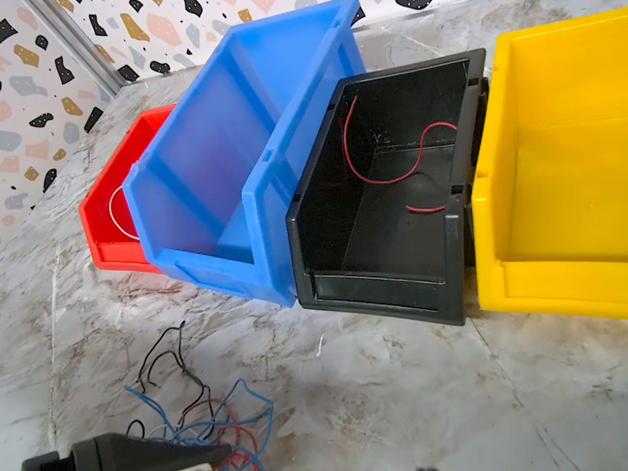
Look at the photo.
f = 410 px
[INFO] the black bin at (375, 255) maximum length: 0.18m
[INFO] line length the black bin at (375, 255) to the yellow bin at (626, 176): 0.18m
